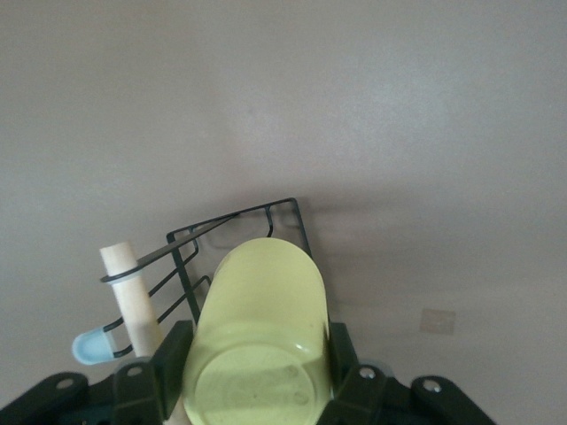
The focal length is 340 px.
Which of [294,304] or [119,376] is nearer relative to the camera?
[119,376]

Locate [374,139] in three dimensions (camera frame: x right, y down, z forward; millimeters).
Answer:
(77, -65, 300)

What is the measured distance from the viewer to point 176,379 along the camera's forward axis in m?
0.13

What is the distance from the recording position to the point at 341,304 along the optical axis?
0.33 m

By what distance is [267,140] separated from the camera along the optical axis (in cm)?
31.4

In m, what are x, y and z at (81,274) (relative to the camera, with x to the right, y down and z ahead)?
(-0.218, 0.065, 0.364)

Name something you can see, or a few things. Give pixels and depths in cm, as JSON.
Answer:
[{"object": "yellow cup", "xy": [257, 336], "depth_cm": 12.6}]

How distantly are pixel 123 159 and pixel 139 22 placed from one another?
12.8cm

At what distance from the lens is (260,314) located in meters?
0.13

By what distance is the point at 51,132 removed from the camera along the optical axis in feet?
1.13

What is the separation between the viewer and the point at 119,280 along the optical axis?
0.16 metres

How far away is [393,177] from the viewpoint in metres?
0.30

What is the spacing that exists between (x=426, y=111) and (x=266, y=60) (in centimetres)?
14.6

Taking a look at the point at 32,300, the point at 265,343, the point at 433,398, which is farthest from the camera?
the point at 32,300

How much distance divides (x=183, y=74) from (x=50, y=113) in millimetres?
147

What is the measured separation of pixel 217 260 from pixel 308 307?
20.7 cm

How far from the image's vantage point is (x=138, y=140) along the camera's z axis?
332 mm

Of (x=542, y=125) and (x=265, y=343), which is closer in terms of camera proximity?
(x=265, y=343)
